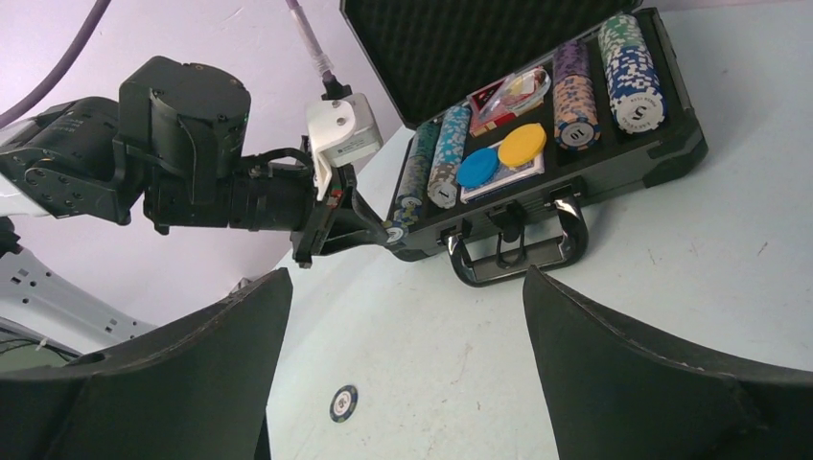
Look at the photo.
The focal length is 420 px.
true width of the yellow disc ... 4.8 cm
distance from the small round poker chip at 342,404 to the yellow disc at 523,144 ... 33.6 cm
